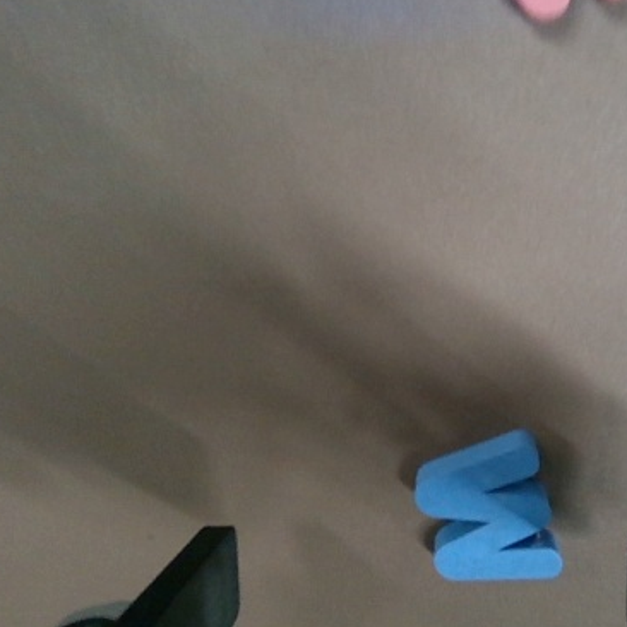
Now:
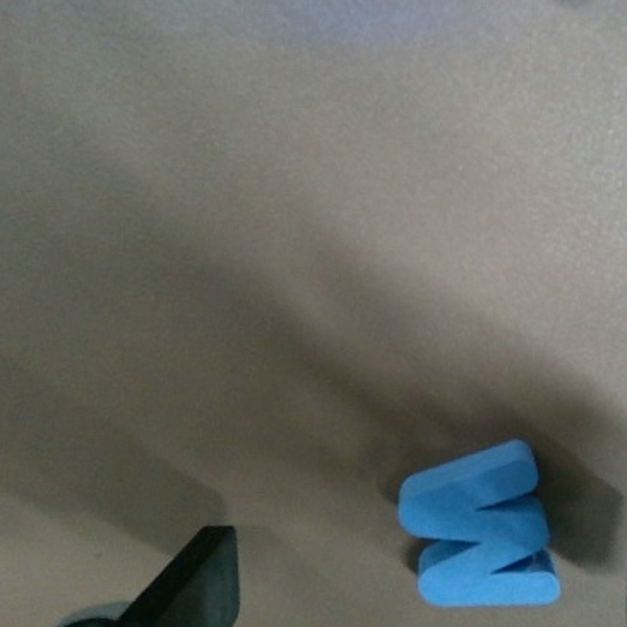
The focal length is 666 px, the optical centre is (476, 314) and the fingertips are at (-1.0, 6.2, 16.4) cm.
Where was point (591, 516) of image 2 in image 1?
[590, 496]
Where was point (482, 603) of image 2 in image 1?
[491, 578]
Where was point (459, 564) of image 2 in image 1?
[470, 542]
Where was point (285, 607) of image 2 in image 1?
[302, 577]
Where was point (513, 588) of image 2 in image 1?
[519, 563]
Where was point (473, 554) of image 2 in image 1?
[482, 533]
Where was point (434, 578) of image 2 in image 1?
[447, 555]
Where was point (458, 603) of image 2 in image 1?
[470, 578]
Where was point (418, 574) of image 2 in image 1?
[434, 552]
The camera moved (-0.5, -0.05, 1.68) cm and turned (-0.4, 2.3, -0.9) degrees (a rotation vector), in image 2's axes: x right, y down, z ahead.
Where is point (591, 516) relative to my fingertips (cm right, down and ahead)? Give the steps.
Same point in image 1: (590, 496)
Lens distortion: small
Without the rotation = (590, 496) rotated by (0.4, -2.3, 0.9) degrees = (560, 491)
Parallax in x = 560 − 591 = -31 px
Pixels from centre = 560 − 476 = 84 px
Depth = (focal length × move right − pixels from centre × move ahead) ÷ parallax = (666 × (-0.5) − 84 × 1.68) ÷ (-31) = (-333 − 141.12) ÷ (-31) = -474.12 ÷ (-31) = 15.3 cm
Right of the camera = (x − centre x) × depth ÷ focal length = (591 − 476) × 15.3 ÷ 666 = 2.6 cm
Down from the camera = (y − centre y) × depth ÷ focal length = (516 − 314) × 15.3 ÷ 666 = 4.6 cm
From the fingertips = (right, down, depth) − fingertips = (2.6, 4.6, 15.3) − (-1.0, 6.2, 16.4) = (3.6, -1.6, -1.1) cm
If I closed now, would that point be between the fingertips? maybe
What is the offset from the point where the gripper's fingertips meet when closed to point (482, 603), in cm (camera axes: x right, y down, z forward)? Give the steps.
Same point in image 1: (491, 578)
Lens distortion: small
Without the rotation = (491, 578) rotated by (0.4, -2.3, 0.9) degrees = (460, 573)
Parallax in y = 573 − 603 = -30 px
Pixels from centre = 573 − 314 = 259 px
Depth = (focal length × move down − pixels from centre × move ahead) ÷ parallax = (666 × (-0.05) − 259 × 1.68) ÷ (-30) = (-33.3 − 435.12) ÷ (-30) = -468.42 ÷ (-30) = 15.6 cm
Right of the camera = (x − centre x) × depth ÷ focal length = (482 − 476) × 15.6 ÷ 666 = 0.1 cm
Down from the camera = (y − centre y) × depth ÷ focal length = (603 − 314) × 15.6 ÷ 666 = 6.8 cm
From the fingertips = (right, down, depth) − fingertips = (0.1, 6.8, 15.6) − (-1.0, 6.2, 16.4) = (1.1, 0.6, -0.8) cm
If I closed now, would that point be between the fingertips? yes
